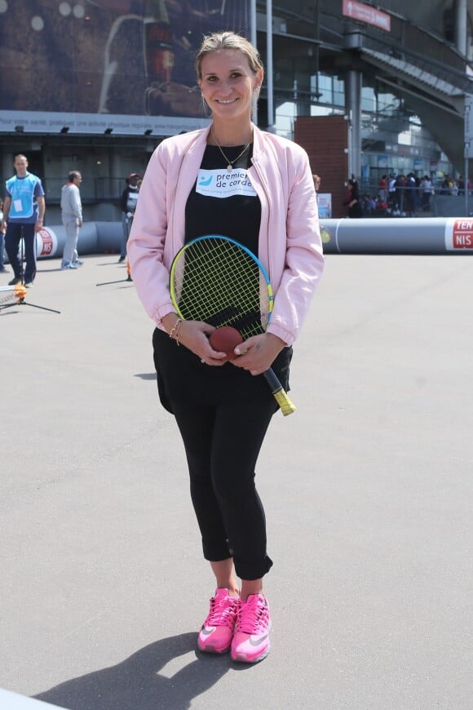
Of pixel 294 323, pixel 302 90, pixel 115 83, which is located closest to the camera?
pixel 294 323

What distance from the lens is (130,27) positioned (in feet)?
102

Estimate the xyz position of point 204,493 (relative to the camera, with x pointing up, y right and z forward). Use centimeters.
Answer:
(-48, -11, 311)

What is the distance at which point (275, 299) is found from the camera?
2.86 metres

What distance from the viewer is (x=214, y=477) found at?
2934 mm

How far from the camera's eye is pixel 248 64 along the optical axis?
115 inches

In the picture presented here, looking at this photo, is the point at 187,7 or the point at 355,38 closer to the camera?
the point at 187,7

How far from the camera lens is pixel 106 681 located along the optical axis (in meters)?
2.91

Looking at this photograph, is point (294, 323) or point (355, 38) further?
point (355, 38)

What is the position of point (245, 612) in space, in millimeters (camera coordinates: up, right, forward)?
(-898, 30, 3105)

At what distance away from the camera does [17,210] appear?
1350cm

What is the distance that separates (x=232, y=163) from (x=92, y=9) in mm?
29783

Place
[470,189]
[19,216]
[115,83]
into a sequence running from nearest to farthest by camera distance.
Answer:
[19,216], [115,83], [470,189]

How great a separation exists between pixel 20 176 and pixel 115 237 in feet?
29.1

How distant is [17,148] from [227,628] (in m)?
31.2

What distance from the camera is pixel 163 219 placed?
9.75 ft

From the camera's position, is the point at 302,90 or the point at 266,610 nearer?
the point at 266,610

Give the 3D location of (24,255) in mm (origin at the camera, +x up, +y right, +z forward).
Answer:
(1686, -3572, 15023)

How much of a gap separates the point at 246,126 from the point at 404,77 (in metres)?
45.7

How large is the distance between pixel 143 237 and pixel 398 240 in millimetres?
18042

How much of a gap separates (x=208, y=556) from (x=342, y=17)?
143ft

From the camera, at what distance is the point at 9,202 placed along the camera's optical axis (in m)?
13.6

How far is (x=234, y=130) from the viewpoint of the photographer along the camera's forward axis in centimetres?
296
